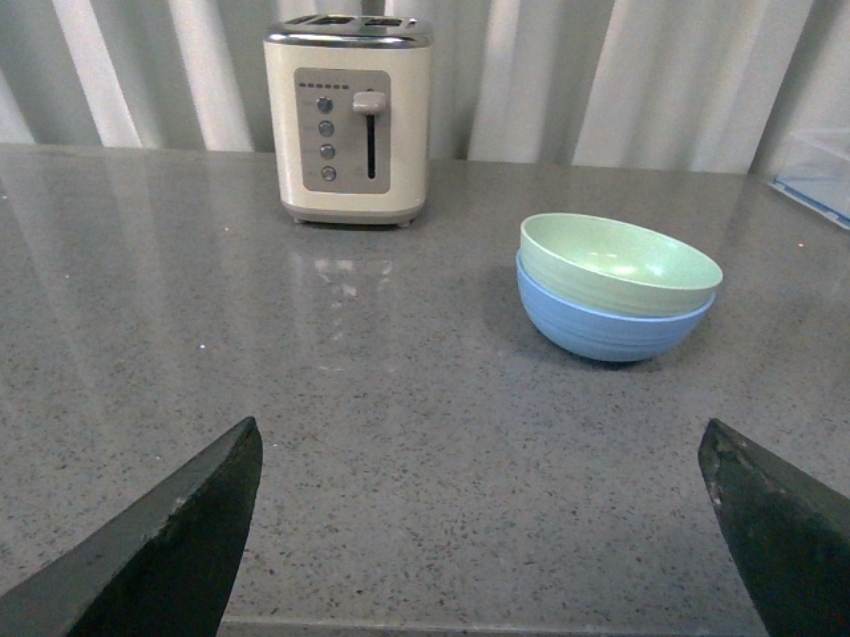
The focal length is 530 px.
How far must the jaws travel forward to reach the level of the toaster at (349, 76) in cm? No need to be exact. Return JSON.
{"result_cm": 43}
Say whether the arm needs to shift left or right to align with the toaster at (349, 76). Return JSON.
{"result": "left"}
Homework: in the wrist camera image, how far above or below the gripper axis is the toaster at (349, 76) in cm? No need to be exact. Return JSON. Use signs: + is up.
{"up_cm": 3}
